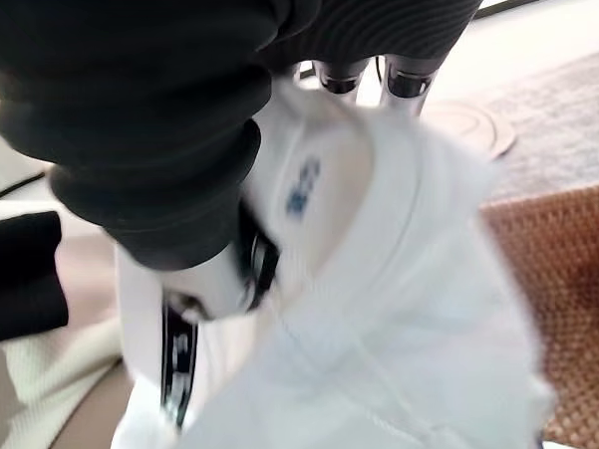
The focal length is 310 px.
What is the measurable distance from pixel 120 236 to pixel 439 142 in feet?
0.33

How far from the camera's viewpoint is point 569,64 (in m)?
0.98

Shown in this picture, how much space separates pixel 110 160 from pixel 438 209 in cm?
8.9

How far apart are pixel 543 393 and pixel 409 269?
76mm

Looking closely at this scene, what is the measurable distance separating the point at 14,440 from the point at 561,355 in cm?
43.0

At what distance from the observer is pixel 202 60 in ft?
0.20

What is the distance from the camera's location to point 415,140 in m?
0.11

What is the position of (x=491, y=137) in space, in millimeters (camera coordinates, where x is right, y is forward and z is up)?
(462, 799, 207)

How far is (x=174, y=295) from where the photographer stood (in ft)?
0.31

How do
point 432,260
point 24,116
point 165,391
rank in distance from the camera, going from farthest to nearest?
point 165,391, point 432,260, point 24,116

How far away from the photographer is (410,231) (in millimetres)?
93

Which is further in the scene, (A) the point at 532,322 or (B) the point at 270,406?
(A) the point at 532,322

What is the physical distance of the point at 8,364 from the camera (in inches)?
7.60

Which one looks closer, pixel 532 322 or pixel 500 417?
pixel 500 417

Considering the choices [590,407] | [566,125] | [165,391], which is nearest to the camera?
[165,391]

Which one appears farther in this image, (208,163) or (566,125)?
(566,125)

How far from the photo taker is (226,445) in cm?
11.2

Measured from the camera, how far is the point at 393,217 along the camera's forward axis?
0.319 ft

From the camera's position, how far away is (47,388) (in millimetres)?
208

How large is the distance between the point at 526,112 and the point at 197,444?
1.02 m

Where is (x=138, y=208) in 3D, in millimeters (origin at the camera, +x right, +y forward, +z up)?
(-35, 67, 3)

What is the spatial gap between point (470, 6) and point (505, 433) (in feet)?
0.43

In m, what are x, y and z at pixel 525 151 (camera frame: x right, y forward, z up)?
(0.490, 0.721, 0.156)
